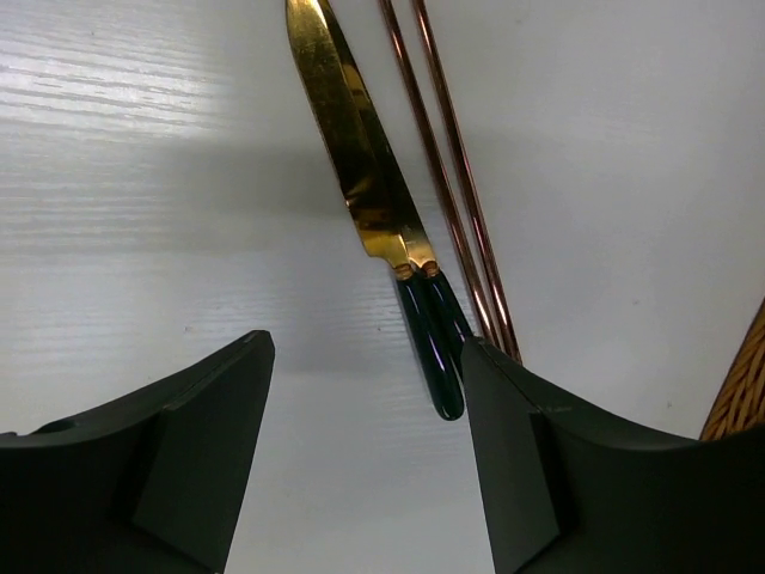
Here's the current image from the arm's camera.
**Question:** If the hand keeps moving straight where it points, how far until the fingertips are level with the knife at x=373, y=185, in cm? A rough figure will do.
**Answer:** 6

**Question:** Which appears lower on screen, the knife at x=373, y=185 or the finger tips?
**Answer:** the finger tips

